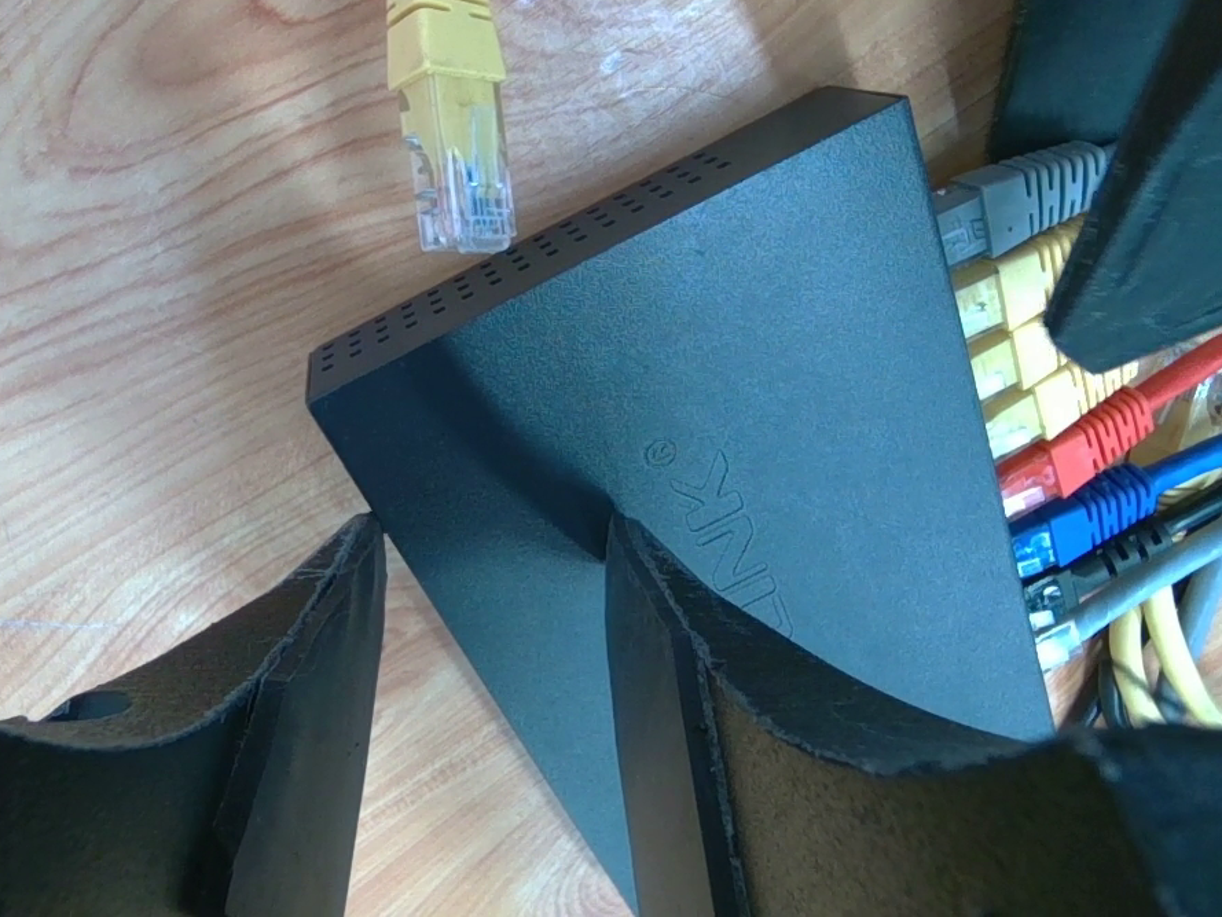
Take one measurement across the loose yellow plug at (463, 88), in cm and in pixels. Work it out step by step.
True span ≈ 1.4 cm
Endpoints: (395, 93), (500, 86)
Apparent span = sqrt((500 - 395)^2 + (93 - 86)^2) = 105 px
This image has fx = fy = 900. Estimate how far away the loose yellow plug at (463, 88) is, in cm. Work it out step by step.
Distance = focal length * true span / apparent span = 900 * 1.4 / 105 = 12.0 cm
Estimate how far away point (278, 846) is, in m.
0.073
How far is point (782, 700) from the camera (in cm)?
7.7
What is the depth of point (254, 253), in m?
0.147
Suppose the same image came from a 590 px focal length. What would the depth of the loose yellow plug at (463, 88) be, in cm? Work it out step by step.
Distance = focal length * true span / apparent span = 590 * 1.4 / 105 = 7.9 cm
